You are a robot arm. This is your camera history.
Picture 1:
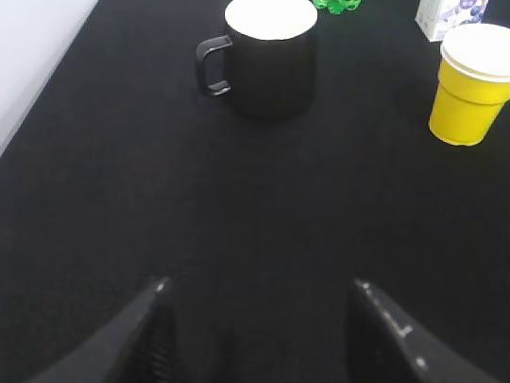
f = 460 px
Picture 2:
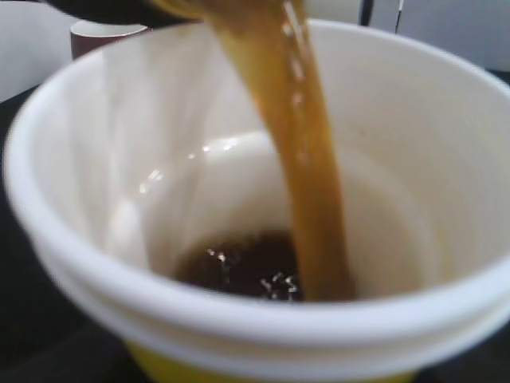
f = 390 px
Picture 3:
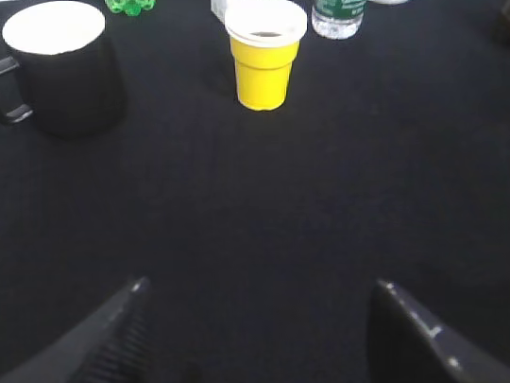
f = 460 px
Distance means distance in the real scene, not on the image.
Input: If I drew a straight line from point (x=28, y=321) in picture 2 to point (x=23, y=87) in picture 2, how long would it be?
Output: 334mm or so.
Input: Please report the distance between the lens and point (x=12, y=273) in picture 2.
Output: Maybe 247mm.
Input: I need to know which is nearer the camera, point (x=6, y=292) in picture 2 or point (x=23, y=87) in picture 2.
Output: That's point (x=6, y=292) in picture 2.
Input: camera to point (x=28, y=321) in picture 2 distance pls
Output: Around 220mm.
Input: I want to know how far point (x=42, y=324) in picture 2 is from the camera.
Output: Somewhere near 218mm.
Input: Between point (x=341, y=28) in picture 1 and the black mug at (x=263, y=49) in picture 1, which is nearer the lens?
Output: That's the black mug at (x=263, y=49) in picture 1.
